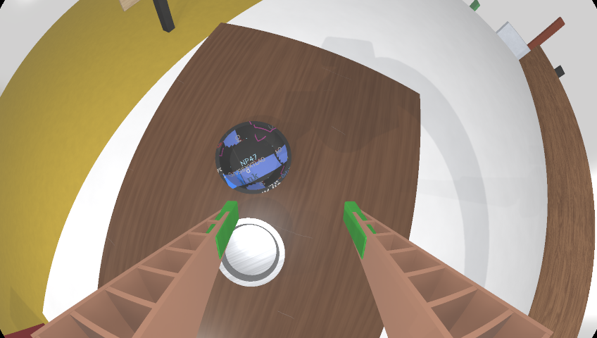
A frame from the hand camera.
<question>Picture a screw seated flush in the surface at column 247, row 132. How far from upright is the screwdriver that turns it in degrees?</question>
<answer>roughly 52 deg</answer>
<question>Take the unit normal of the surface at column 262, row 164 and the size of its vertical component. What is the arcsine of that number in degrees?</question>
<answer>roughly 90 deg</answer>
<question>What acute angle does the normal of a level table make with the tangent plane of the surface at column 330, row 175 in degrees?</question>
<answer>roughly 90 deg</answer>
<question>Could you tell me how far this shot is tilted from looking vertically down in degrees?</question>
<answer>roughly 18 deg</answer>
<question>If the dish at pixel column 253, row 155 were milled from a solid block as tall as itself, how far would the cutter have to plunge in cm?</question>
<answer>roughly 1.3 centimetres</answer>
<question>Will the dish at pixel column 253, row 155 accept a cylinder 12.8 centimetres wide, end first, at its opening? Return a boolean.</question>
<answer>false</answer>
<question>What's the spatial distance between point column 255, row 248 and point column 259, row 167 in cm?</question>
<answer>roughly 8.1 centimetres</answer>
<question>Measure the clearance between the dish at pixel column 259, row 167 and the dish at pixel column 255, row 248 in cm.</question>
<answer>roughly 2.3 centimetres</answer>
